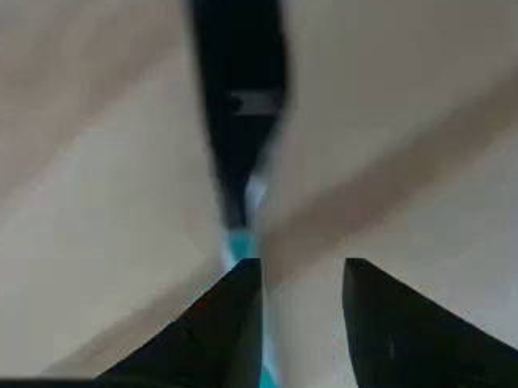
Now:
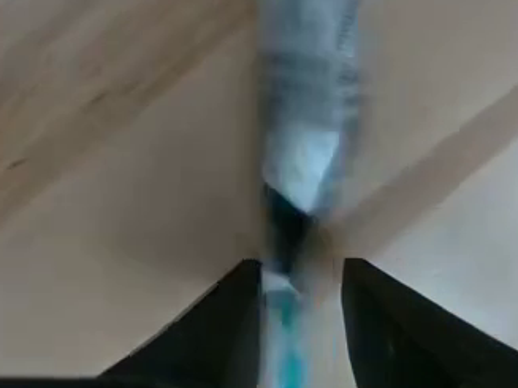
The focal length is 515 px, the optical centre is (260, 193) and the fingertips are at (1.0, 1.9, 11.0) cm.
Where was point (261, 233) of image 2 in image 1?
[219, 213]
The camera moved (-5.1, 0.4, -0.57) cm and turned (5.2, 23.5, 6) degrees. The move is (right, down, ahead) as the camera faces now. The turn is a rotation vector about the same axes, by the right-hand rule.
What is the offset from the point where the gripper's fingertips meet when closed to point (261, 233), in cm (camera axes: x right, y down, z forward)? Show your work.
In image 1: (219, 213)
Lens distortion: small
Without the rotation = (219, 213) rotated by (-5.2, -23.5, -6) degrees = (-10, 283)
Shift in x = -10 - 261 = -271 px
Pixels from centre = -10 - 260 = -270 px
Depth = (focal length · move right - pixels from centre · move ahead) / shift = (515 · (-5.1) - (-270) · (-0.57)) / (-271) = (-2626.5 - 153.9) / (-271) = -2780.4 / (-271) = 10.3 cm
Right of the camera = (x - centre x) · depth / focal length = (261 - 260) · 10.3 / 515 = 0.0 cm
Down from the camera = (y - centre y) · depth / focal length = (233 - 193) · 10.3 / 515 = 0.8 cm
Offset = (right, down, depth) - fingertips = (0.0, 0.8, 10.3) - (1.0, 1.9, 11.0) = (-1.0, -1.1, -0.7) cm
If I closed now, would that point be between the fingertips? maybe
